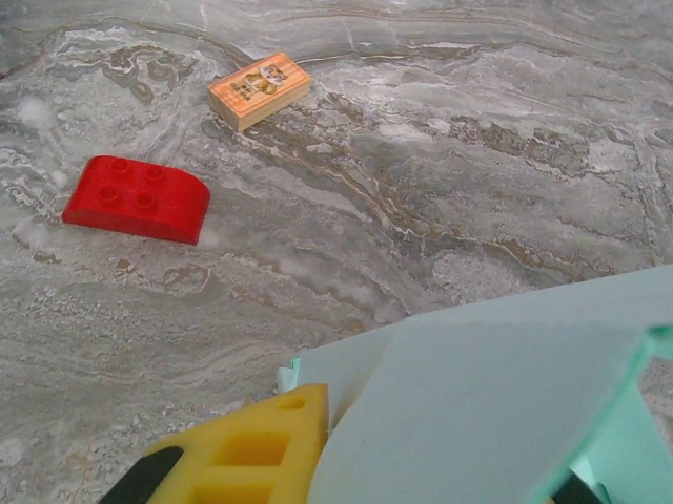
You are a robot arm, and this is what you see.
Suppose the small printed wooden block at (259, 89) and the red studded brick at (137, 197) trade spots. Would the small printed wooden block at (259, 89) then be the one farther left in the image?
yes
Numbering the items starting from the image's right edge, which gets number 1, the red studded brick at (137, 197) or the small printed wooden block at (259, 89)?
the small printed wooden block
